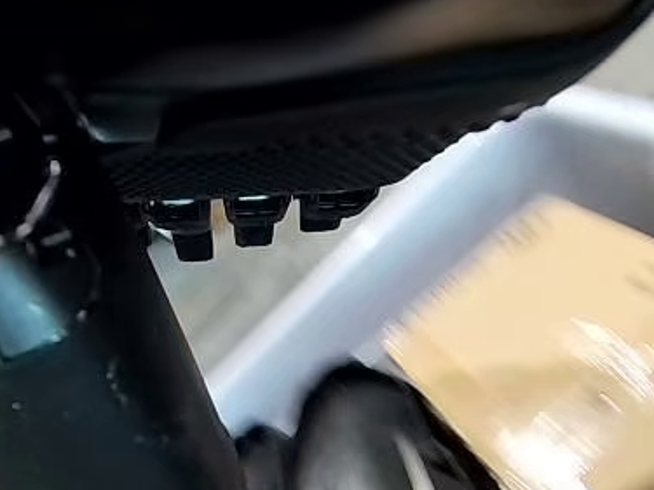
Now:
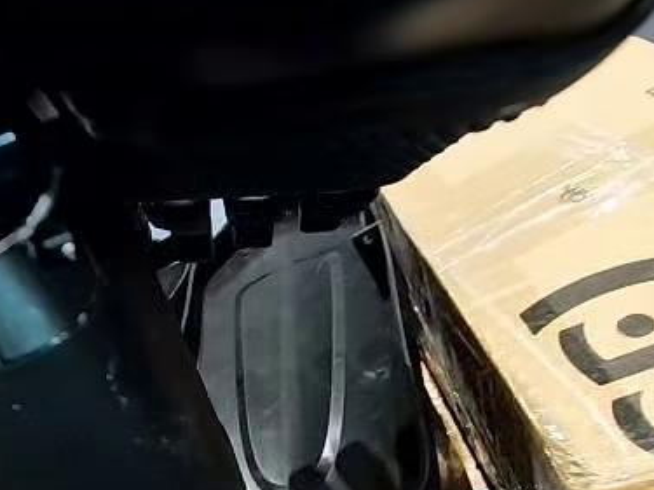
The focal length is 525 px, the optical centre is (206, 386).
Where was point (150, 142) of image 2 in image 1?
on the gripper
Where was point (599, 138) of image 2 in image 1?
[604, 336]
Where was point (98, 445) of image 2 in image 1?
on the gripper
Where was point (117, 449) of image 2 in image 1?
on the gripper
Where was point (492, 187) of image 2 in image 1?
[530, 390]
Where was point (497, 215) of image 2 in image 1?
[546, 422]
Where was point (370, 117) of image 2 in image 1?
on the gripper
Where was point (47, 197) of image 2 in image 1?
on the gripper
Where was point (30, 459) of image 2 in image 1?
on the gripper
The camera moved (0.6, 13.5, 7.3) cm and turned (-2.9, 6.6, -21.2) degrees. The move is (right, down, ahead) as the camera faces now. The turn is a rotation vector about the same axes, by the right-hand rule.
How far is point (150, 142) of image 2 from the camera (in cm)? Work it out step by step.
Match in image 1: it moves with the camera, so can't triangulate
Depth ≈ 5.7 cm
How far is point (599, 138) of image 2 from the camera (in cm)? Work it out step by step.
Match in image 1: (604, 336)
Lens distortion: small
With the camera's turn undone = (604, 336) rotated by (2.9, -6.6, 21.2) degrees = (513, 440)
Shift in y = 440 - 138 = 302 px
Pixels from centre = 440 - 386 = 54 px
Depth = (focal length * move down - pixels from centre * move ahead) / shift = (525 * 13.5 - 54 * 7.3) / 302 = (7087.5 - 394.2) / 302 = 6693.3 / 302 = 22.2 cm
